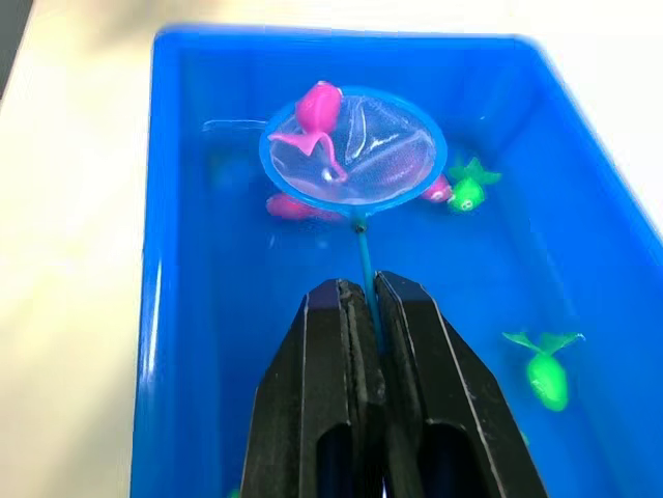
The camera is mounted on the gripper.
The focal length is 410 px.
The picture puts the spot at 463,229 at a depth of 21.4 cm.
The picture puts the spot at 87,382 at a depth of 16.1 cm.
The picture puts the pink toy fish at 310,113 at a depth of 16.3 cm.
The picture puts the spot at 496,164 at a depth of 23.1 cm.
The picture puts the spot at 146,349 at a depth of 11.0 cm.
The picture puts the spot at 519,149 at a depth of 21.7 cm.
